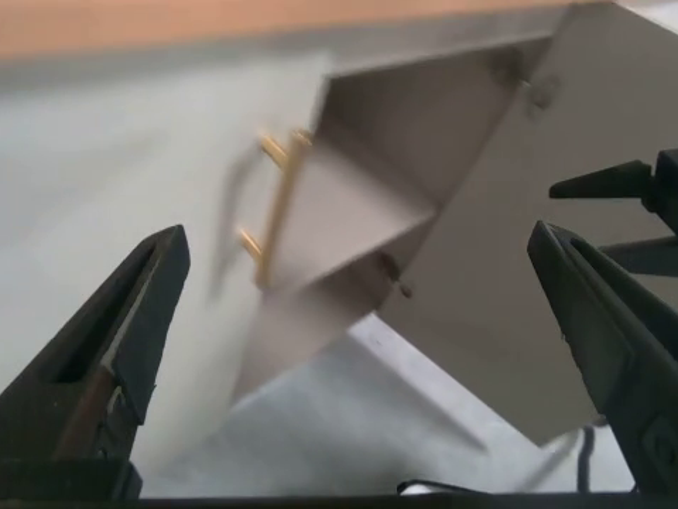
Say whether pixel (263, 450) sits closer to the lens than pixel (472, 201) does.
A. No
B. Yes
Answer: A
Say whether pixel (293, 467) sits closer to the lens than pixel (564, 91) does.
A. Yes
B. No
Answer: B
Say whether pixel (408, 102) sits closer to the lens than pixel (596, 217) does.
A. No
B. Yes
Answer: A
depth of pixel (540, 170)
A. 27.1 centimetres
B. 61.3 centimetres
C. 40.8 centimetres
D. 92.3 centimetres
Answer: B
